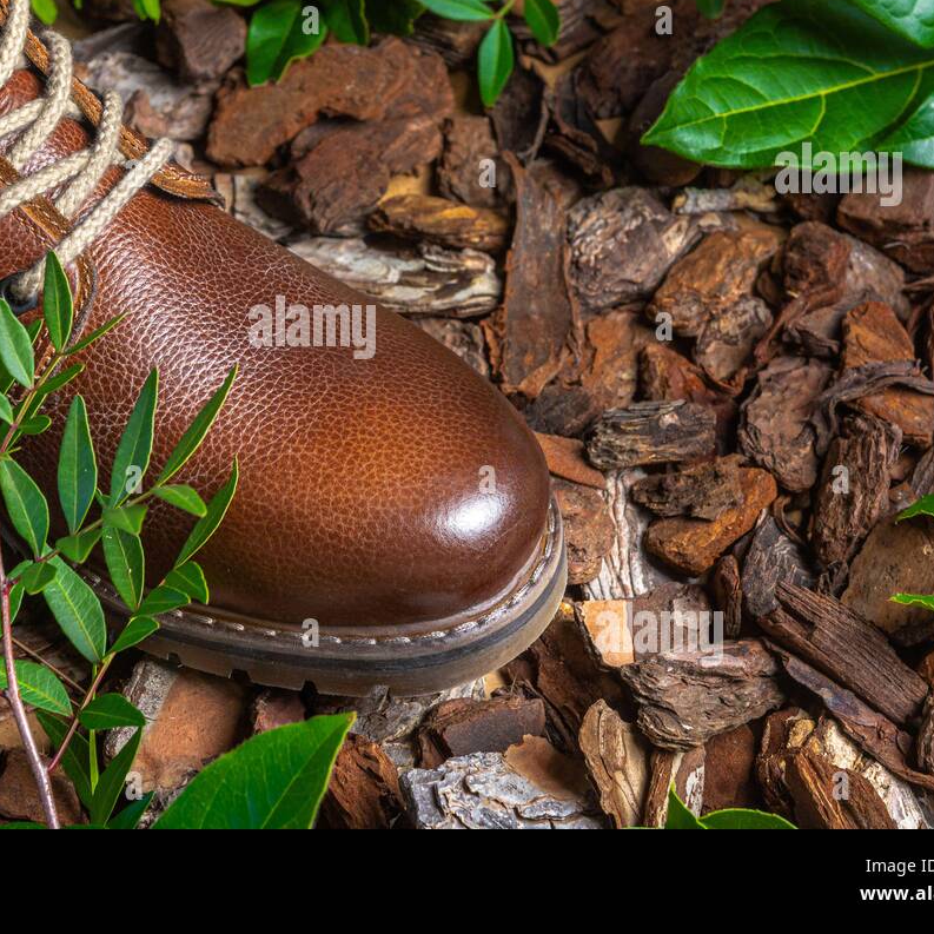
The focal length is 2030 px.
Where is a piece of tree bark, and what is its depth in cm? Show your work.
Location: (846, 649)
Edges: (775, 595), (919, 704)
Size in the image = sqrt((919 - 775)**2 + (704 - 595)**2) = 181 px
Actual size ~ 4.1 cm
Depth = focal length * actual size / size in the image = 2030 * 4.1 / 181 = 46.0 cm
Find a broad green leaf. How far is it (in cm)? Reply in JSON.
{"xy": [796, 85], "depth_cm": 52.9}
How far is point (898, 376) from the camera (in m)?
0.507
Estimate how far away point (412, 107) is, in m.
0.570
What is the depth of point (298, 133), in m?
0.564
